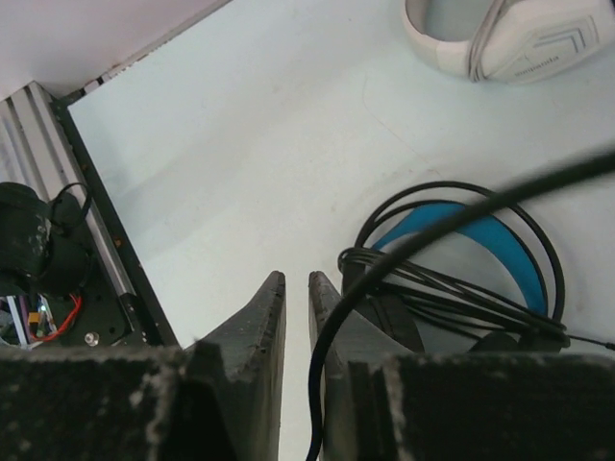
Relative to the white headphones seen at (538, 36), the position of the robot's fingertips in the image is lower.
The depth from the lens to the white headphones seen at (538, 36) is 14.1 in.
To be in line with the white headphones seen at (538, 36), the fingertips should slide 8.4 in to the right.
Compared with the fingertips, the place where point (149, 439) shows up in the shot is lower.
